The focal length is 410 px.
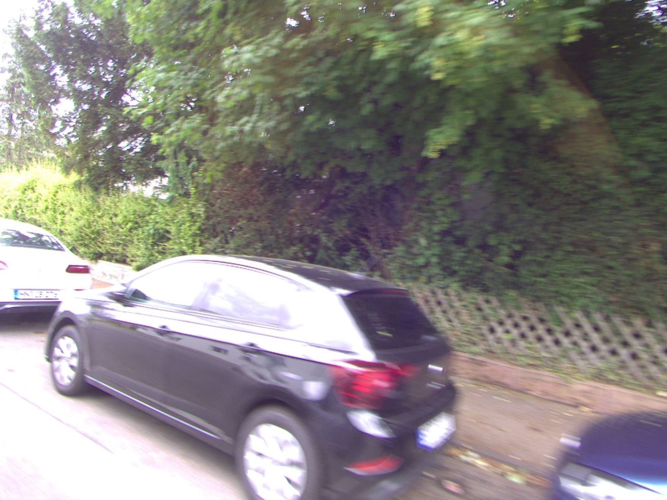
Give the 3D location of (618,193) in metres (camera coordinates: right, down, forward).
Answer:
(3.20, -0.60, 4.47)

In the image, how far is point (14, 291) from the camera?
217 inches

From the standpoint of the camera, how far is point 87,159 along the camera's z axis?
1133 centimetres

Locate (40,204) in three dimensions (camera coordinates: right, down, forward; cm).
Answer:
(-833, -123, 1219)

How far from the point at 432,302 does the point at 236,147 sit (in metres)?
3.57

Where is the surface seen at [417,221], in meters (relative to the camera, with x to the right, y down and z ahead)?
(1.50, -0.49, 7.26)

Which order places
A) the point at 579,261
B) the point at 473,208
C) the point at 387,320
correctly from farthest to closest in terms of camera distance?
the point at 473,208, the point at 579,261, the point at 387,320

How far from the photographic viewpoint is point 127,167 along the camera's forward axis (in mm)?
8994

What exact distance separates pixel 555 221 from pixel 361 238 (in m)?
3.55

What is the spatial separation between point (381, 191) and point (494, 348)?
308 cm

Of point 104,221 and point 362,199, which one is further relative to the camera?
point 104,221

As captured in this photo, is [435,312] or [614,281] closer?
[614,281]

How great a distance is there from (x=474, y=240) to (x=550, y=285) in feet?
3.66

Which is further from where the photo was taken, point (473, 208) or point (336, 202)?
point (473, 208)

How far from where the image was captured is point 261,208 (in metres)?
7.56

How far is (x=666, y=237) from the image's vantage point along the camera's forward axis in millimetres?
4299

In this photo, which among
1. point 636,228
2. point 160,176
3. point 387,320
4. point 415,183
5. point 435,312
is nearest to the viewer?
point 387,320

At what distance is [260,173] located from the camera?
7.56 meters

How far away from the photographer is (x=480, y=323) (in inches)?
212

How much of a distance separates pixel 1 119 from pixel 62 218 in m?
11.0

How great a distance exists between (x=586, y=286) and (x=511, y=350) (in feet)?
3.83

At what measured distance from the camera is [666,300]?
4.28 meters

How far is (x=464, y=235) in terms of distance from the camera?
583 cm
